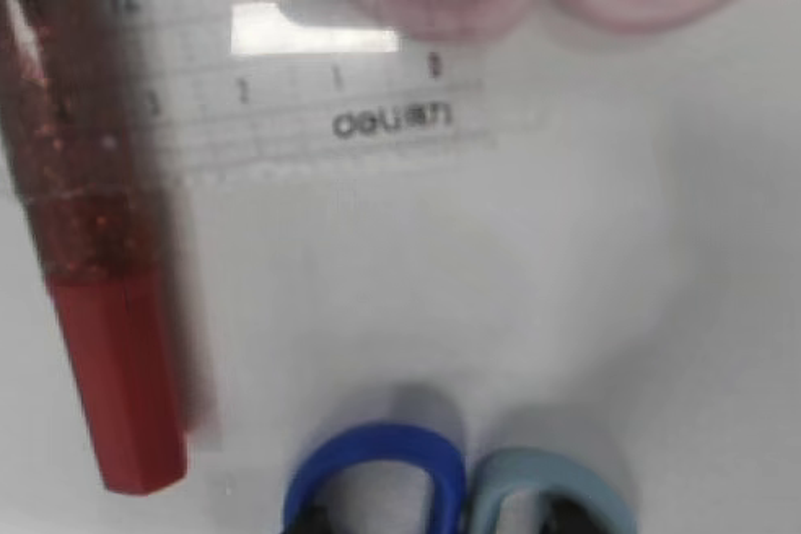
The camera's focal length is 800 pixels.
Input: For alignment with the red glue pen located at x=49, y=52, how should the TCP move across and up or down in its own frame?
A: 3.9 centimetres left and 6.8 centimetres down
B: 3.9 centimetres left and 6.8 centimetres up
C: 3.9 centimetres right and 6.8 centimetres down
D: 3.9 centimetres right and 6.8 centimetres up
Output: B
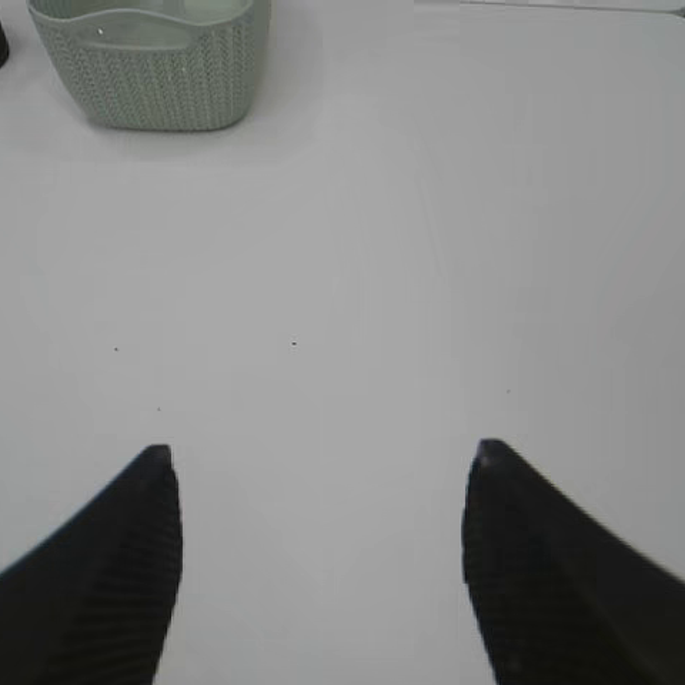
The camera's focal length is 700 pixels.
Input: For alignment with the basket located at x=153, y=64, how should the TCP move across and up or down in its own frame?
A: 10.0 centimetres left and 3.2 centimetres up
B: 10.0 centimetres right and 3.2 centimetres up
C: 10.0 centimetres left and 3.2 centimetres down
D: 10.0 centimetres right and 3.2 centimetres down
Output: A
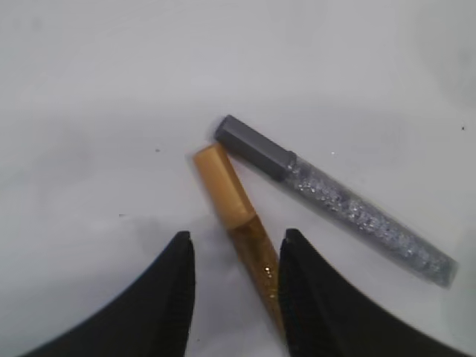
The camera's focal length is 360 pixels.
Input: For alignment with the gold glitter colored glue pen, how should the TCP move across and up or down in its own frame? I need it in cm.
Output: 0.7 centimetres right and 1.6 centimetres down
